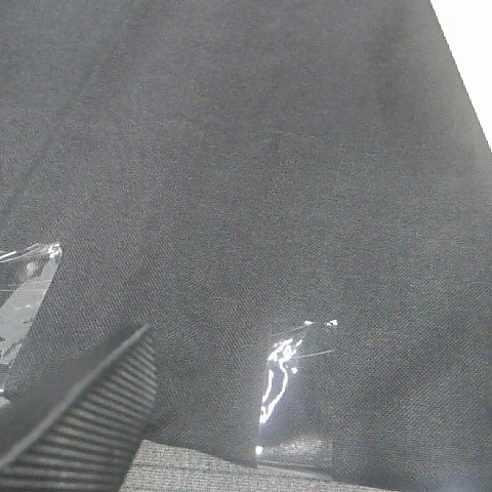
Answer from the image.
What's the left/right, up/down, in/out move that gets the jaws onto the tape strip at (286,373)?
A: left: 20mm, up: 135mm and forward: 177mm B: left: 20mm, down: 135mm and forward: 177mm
B
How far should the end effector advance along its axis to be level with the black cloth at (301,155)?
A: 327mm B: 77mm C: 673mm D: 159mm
A
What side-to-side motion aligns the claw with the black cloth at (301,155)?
left: 11mm
